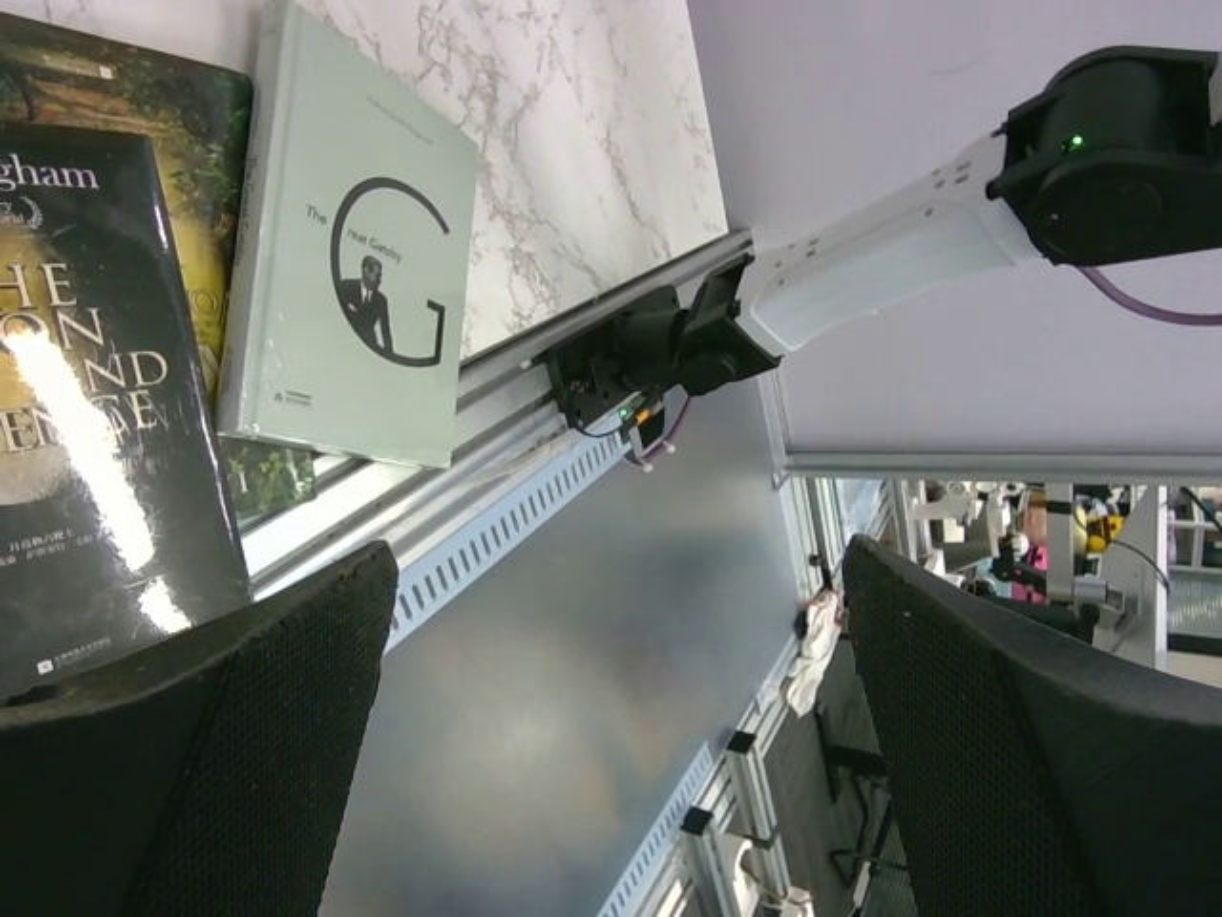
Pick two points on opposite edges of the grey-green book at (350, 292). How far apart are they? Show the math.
Actual span ≈ 21.6 cm
Edges: (332, 451), (377, 65)
Span in pixels = √((377 − 332)² + (451 − 65)²) = 389 px
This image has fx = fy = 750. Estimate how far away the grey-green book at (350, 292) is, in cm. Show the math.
Distance from the camera = focal length × actual span ÷ span in pixels = 750 × 21.6 ÷ 389 = 41.6 cm
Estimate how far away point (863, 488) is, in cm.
120.3
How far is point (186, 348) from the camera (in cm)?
32.5
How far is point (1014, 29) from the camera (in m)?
0.65
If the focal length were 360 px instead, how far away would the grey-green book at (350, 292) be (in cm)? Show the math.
Distance from the camera = focal length × actual span ÷ span in pixels = 360 × 21.6 ÷ 389 = 20.0 cm
